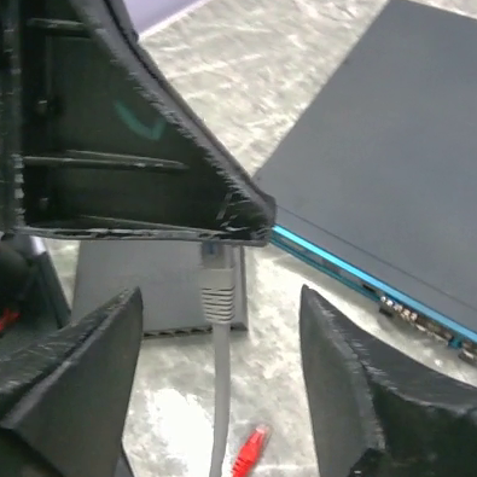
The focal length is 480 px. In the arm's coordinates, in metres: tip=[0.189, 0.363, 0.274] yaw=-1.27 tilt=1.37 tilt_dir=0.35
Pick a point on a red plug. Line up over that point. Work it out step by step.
Red plug: at (248, 457)
Going straight down, the gripper lands at: (239, 327)
Offset right in the picture ≈ -0.042 m
Offset up in the picture ≈ -0.032 m
Picture right, in the arm's axes = (cos(yaw), sin(yaw)) = (cos(-1.27), sin(-1.27)) = (0.296, -0.955)
Picture up, in the arm's axes = (-sin(yaw), cos(yaw)) = (0.955, 0.296)
Move = offset right * picture right + offset up * picture up = -0.042 * (0.296, -0.955) + (-0.032) * (0.955, 0.296) = (-0.043, 0.031) m
Target = tip + move = (0.189, 0.363) + (-0.043, 0.031) = (0.146, 0.394) m
Length of the move = sqrt((-0.043)^2 + 0.031^2) = 0.053 m
Lined up before the move (within 0.02 m)? 0.053 >= 0.02, so no
